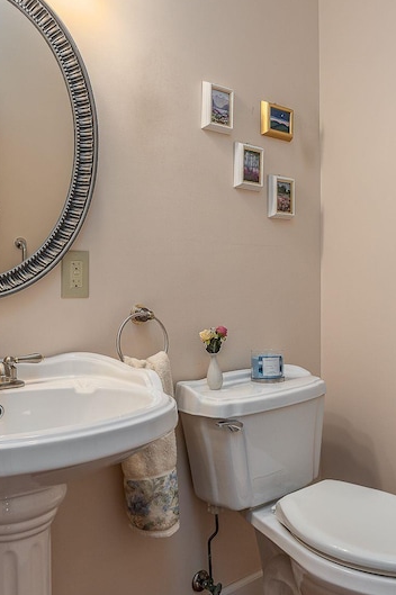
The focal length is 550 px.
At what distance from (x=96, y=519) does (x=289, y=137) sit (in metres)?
1.36

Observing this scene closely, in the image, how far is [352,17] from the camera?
6.34 feet

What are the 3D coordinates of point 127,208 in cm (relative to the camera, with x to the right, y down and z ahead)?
(-19, -25, 155)

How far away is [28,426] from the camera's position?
121 centimetres

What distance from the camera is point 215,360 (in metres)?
1.62

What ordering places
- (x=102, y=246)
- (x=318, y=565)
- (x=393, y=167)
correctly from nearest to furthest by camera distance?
(x=318, y=565) → (x=102, y=246) → (x=393, y=167)

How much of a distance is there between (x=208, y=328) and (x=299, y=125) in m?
0.86

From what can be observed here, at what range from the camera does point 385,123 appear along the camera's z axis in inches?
72.5

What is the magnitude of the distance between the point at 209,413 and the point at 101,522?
405mm

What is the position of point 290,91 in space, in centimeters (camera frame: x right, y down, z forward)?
(34, -76, 195)

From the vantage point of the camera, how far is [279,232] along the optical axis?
1.93 metres

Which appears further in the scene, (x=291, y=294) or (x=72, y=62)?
(x=291, y=294)

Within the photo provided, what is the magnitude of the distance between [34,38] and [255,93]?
2.53 feet

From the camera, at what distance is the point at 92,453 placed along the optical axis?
0.92 meters

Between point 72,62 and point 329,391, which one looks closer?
point 72,62

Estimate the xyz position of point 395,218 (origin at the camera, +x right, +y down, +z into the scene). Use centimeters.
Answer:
(68, -27, 182)

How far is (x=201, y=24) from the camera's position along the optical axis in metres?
1.69

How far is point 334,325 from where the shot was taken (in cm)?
204

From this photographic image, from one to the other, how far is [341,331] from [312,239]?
0.37 metres

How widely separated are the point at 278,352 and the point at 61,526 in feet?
2.81

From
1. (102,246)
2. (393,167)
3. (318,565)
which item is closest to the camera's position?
(318,565)

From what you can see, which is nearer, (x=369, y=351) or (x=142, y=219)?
(x=142, y=219)

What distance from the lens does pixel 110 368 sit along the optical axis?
4.47ft
